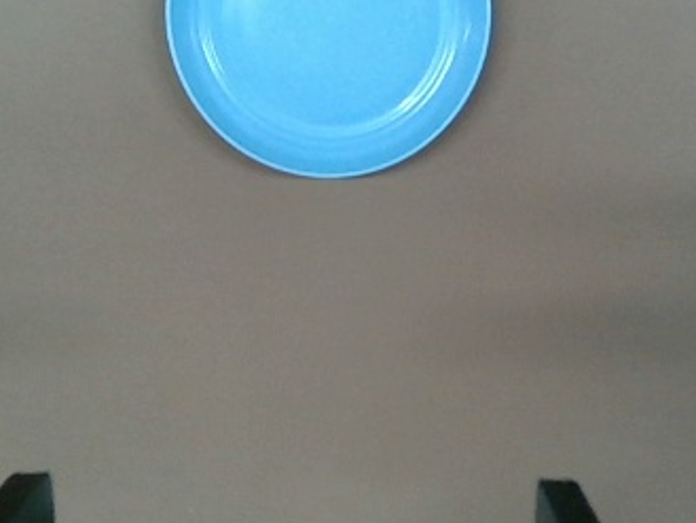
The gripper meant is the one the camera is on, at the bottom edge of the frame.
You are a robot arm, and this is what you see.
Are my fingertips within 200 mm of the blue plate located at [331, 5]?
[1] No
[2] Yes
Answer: [1]
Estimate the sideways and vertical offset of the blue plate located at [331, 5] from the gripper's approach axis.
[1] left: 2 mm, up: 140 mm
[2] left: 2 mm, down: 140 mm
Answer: [1]
